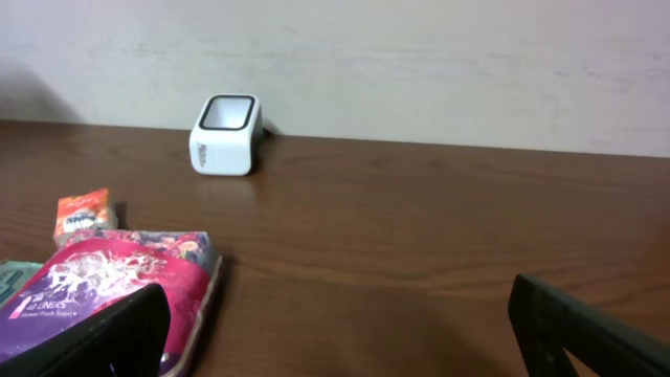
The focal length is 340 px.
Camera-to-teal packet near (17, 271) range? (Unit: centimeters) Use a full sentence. In camera coordinates, the teal packet near (17, 271) has a depth of 28.1 cm.
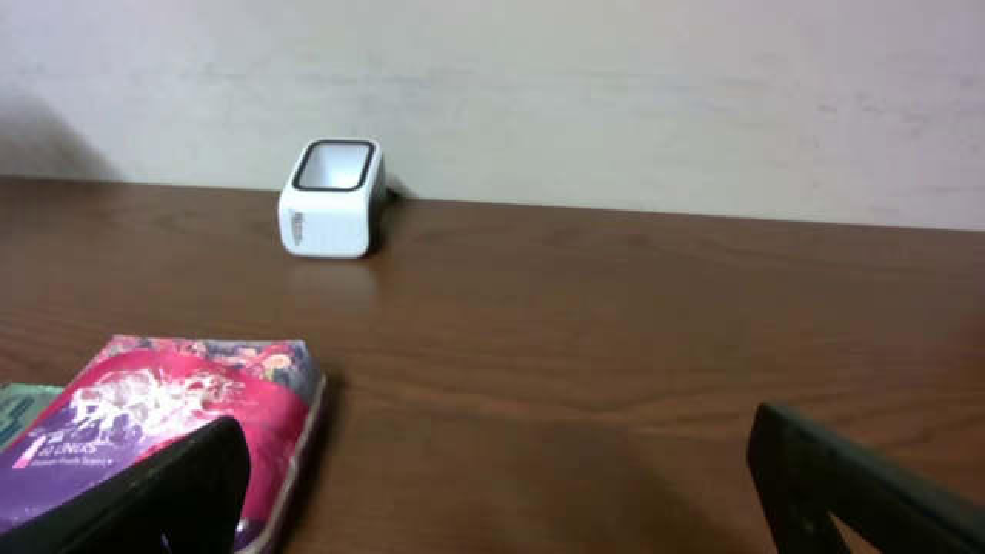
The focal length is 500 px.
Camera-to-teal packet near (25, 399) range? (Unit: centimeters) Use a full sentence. In camera coordinates, the teal packet near (25, 399) has a depth of 28.0 cm.
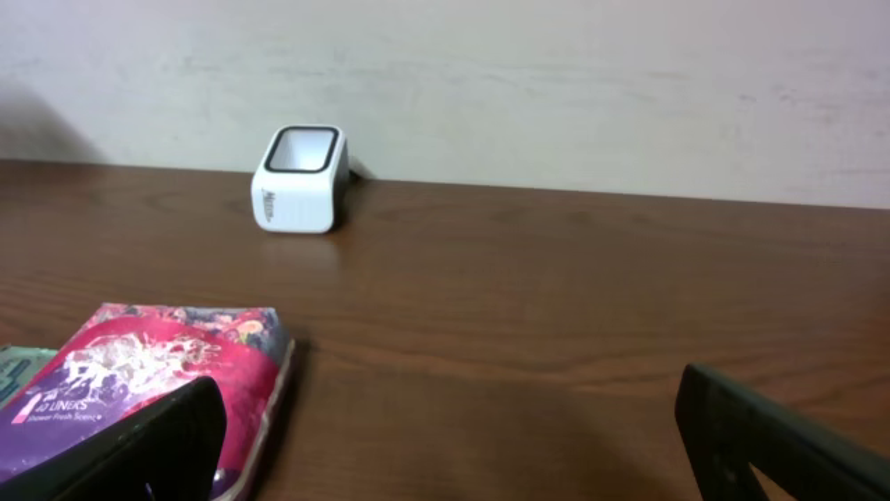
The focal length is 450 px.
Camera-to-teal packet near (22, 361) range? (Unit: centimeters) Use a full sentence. In camera coordinates, the teal packet near (22, 361) has a depth of 28.0 cm.
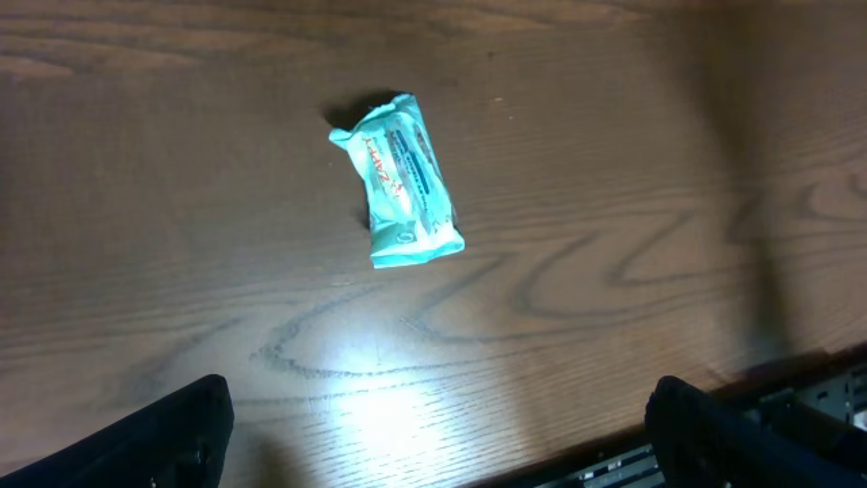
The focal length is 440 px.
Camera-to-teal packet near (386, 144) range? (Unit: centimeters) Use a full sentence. In camera coordinates, the teal packet near (386, 144) has a depth of 30.0 cm.
